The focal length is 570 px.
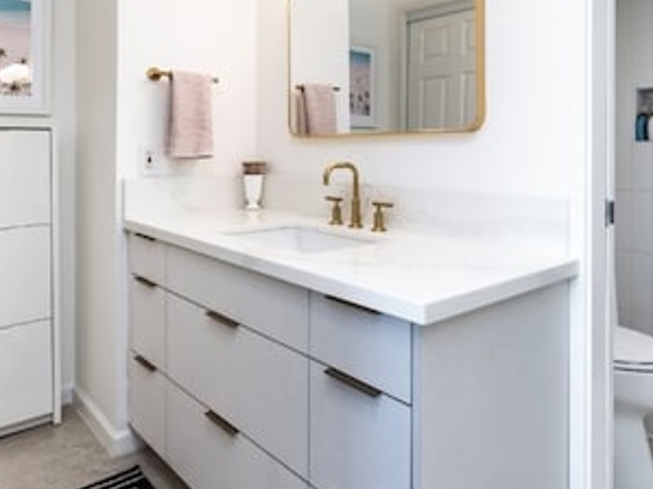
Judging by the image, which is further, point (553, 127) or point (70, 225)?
point (70, 225)

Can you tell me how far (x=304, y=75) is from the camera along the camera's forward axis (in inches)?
86.3

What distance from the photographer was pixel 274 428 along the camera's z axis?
57.9 inches

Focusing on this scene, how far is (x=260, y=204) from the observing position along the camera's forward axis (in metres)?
2.47

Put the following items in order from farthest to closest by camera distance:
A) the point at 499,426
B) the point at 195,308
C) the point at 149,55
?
the point at 149,55 → the point at 195,308 → the point at 499,426

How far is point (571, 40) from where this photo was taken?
1.32 meters

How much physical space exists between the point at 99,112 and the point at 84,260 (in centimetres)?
68

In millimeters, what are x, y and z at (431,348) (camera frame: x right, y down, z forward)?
(194, 180, 1076)

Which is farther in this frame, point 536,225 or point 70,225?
point 70,225

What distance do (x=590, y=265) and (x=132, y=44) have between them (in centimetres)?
174

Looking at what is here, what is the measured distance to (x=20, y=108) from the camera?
243 centimetres

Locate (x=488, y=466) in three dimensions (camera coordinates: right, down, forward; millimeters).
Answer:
(334, 439, 1232)

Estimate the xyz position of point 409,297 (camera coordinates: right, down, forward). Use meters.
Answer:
(0.15, 0.09, 1.05)

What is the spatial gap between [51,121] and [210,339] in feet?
4.74

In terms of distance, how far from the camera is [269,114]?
2426mm

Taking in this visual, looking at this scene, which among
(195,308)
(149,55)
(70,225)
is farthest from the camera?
(70,225)

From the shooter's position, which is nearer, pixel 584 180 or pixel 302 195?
pixel 584 180

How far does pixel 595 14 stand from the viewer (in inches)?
50.3

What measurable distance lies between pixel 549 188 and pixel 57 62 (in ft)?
7.04

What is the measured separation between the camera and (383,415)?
115cm

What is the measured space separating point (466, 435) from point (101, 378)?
1.76 metres

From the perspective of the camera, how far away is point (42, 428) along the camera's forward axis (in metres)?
2.55

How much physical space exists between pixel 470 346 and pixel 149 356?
52.0 inches
